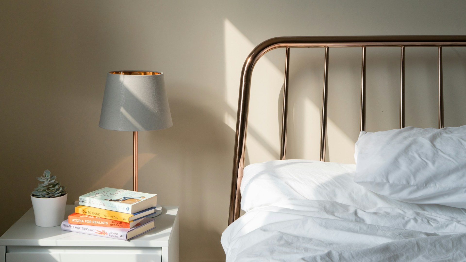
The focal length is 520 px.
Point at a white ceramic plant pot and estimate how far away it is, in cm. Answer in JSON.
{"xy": [49, 210], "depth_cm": 143.9}
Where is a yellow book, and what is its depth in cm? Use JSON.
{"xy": [113, 213], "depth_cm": 139.3}
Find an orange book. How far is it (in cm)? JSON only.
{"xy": [99, 221], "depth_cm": 139.9}
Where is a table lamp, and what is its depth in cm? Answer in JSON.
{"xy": [135, 106], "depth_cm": 145.3}
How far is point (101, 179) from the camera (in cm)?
176.6
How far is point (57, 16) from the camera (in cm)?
167.4
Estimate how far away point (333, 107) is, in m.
1.768
